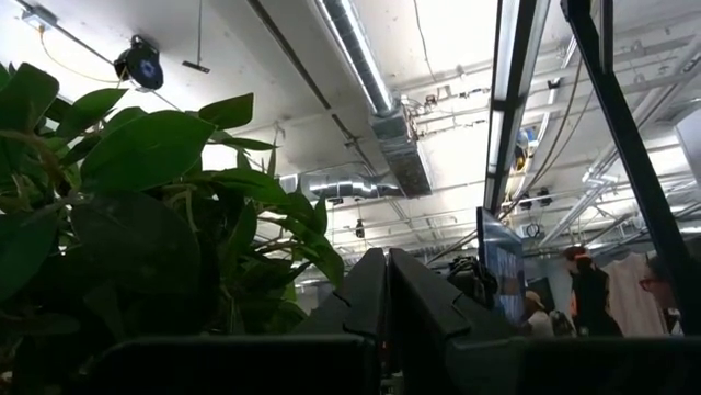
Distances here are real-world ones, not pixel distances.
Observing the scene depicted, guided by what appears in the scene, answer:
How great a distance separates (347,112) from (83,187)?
3.21 metres

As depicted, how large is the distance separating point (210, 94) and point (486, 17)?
217.8 cm

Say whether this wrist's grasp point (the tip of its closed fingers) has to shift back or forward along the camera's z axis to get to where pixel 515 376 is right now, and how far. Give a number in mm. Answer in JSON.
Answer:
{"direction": "back", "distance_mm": 71}

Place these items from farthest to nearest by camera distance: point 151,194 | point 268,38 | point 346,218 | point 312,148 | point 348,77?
1. point 346,218
2. point 312,148
3. point 348,77
4. point 268,38
5. point 151,194

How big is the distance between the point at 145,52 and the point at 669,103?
4154mm

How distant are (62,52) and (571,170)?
4884 millimetres

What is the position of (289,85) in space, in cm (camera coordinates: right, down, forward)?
(-51.7, -93.7, 286.3)

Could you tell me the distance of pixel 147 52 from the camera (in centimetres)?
247.1

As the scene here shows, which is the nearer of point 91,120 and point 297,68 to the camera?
point 91,120

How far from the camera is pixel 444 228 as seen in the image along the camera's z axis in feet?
16.75

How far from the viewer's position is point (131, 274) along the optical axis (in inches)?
3.86

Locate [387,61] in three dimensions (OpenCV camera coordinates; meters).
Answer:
(0.253, -1.053, 2.683)

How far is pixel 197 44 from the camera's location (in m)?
2.49

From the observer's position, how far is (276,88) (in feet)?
9.50

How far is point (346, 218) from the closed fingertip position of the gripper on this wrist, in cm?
486.8

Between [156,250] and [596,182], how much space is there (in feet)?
16.74

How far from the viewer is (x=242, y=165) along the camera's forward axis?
0.19 metres

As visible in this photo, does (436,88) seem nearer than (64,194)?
No

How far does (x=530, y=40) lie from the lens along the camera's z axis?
1.57 meters

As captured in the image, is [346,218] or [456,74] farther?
[346,218]

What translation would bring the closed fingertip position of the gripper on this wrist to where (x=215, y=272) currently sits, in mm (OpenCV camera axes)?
(-66, 10, 33)

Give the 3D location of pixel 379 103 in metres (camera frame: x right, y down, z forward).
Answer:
(0.195, -0.734, 2.679)

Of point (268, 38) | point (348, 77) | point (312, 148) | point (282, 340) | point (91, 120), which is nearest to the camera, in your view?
point (282, 340)

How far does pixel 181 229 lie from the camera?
0.11 meters

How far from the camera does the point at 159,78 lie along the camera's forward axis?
2.54m

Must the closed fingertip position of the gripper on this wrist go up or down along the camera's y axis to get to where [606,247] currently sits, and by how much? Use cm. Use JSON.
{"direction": "down", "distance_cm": 66.7}

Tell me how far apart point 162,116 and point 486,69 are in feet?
9.87
